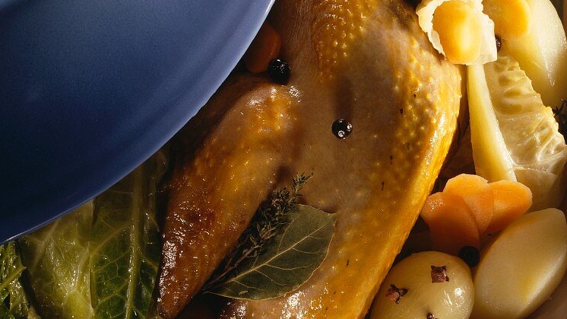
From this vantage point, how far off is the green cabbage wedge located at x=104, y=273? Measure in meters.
0.462
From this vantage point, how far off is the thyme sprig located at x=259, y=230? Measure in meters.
0.453
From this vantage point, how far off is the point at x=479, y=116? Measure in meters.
0.477
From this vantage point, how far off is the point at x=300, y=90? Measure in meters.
0.455
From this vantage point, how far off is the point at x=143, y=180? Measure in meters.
0.463
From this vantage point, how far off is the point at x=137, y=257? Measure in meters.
0.460
